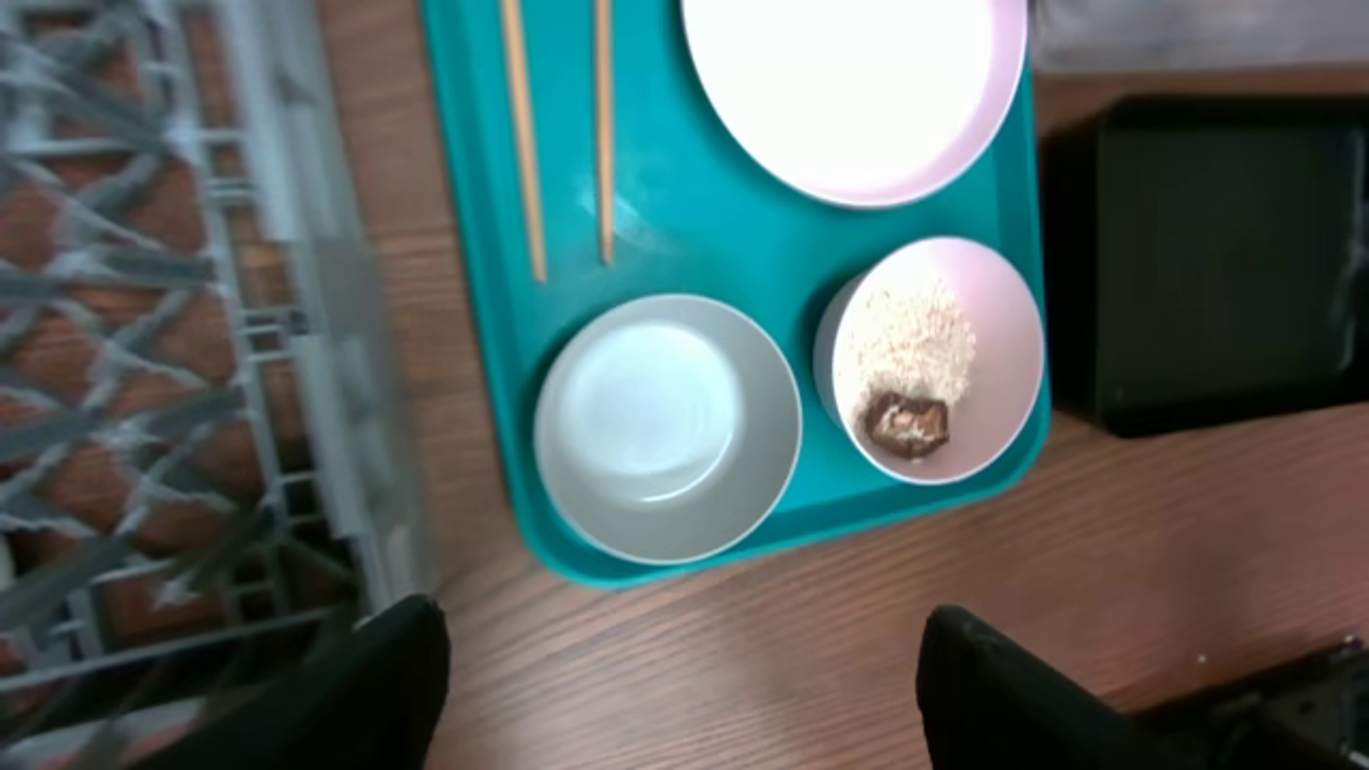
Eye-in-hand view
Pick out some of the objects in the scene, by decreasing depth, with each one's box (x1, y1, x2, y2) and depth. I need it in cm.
- black plastic container: [1042, 96, 1369, 436], 43.5 cm
- white bowl: [813, 237, 1046, 486], 36.3 cm
- brown food piece: [864, 391, 950, 460], 36.0 cm
- white bowl: [682, 0, 1029, 207], 35.5 cm
- white bowl: [535, 295, 802, 565], 34.9 cm
- teal tray: [424, 0, 1050, 588], 34.3 cm
- wooden chopstick: [595, 0, 614, 265], 32.0 cm
- wooden chopstick: [503, 0, 548, 282], 31.2 cm
- gray dish rack: [0, 0, 430, 768], 29.3 cm

